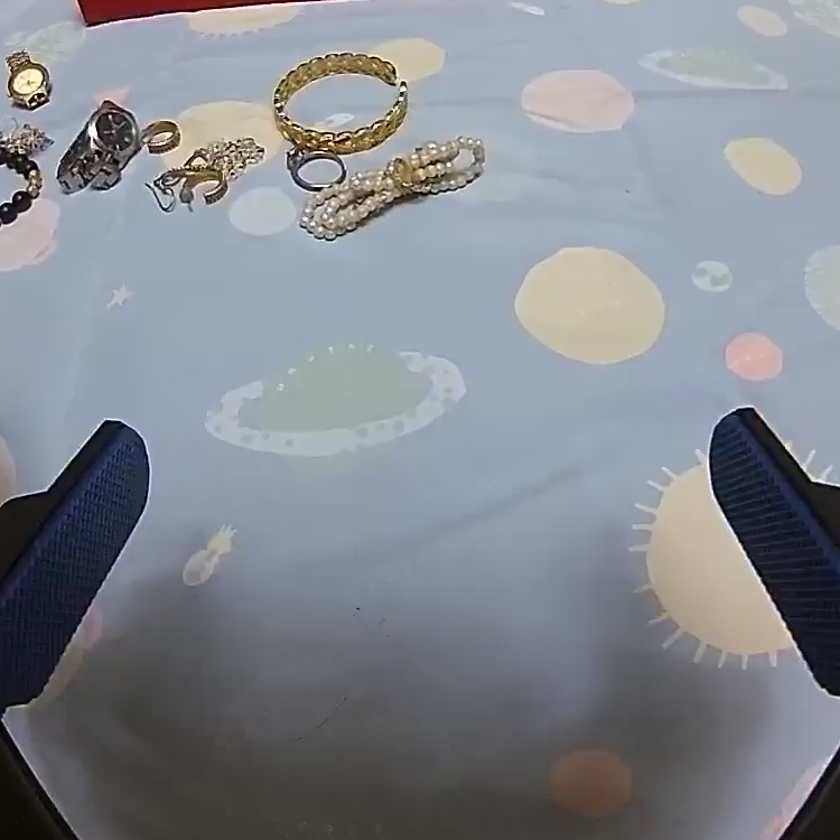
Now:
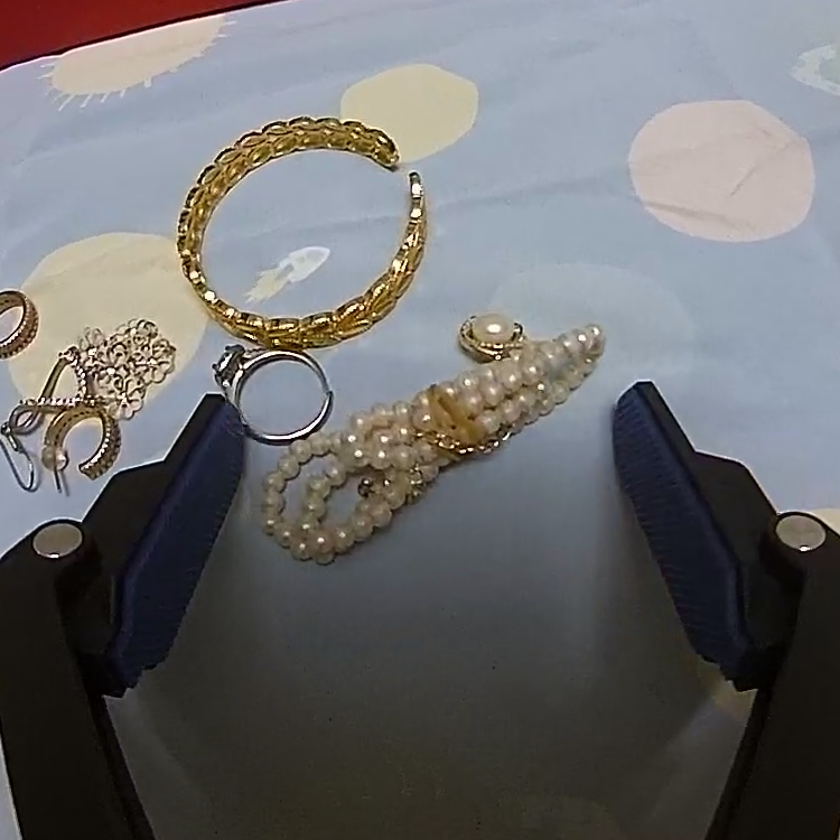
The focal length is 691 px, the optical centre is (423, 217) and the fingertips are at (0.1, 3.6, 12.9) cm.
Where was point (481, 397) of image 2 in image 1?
[419, 161]
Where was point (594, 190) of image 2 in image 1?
[501, 102]
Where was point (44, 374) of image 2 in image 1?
[183, 159]
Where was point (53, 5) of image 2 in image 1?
out of view
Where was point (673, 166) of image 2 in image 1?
[547, 96]
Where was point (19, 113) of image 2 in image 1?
[166, 40]
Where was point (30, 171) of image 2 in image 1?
[176, 70]
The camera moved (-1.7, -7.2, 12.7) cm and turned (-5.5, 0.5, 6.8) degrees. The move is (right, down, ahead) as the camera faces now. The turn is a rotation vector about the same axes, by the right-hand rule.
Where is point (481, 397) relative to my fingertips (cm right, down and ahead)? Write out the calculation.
Same point in image 1: (419, 161)
Lens distortion: small
Without the rotation = (419, 161) rotated by (5.5, -0.5, -6.8) degrees = (402, 95)
Shift in y = 95 - 397 = -302 px
Pixels from centre = 95 - 217 = -122 px
Depth = (focal length × move down - pixels from centre × move ahead) / shift = (691 × (-7.2) - (-122) × 12.7) / (-302) = (-4975.2 - (-1549.4)) / (-302) = -3425.8 / (-302) = 11.3 cm
Right of the camera = (x - centre x) × depth / focal length = (481 - 423) × 11.3 / 691 = 0.9 cm
Down from the camera = (y - centre y) × depth / focal length = (397 - 217) × 11.3 / 691 = 2.9 cm
Offset = (right, down, depth) - fingertips = (0.9, 2.9, 11.3) - (0.1, 3.6, 12.9) = (0.8, -0.7, -1.6) cm
Would the fingertips close on that exact spot? yes
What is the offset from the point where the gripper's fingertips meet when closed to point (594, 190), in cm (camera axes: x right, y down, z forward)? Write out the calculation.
Same point in image 1: (501, 102)
Lens distortion: small
Without the rotation = (501, 102) rotated by (5.5, -0.5, -6.8) degrees = (478, 24)
Shift in y = 24 - 190 = -166 px
Pixels from centre = 24 - 217 = -193 px
Depth = (focal length × move down - pixels from centre × move ahead) / shift = (691 × (-7.2) - (-193) × 12.7) / (-166) = (-4975.2 - (-2451.1)) / (-166) = -2524.1 / (-166) = 15.2 cm
Right of the camera = (x - centre x) × depth / focal length = (594 - 423) × 15.2 / 691 = 3.8 cm
Down from the camera = (y - centre y) × depth / focal length = (190 - 217) × 15.2 / 691 = -0.6 cm
Offset = (right, down, depth) - fingertips = (3.8, -0.6, 15.2) - (0.1, 3.6, 12.9) = (3.7, -4.2, 2.3) cm
Would the fingertips close on that exact spot? no
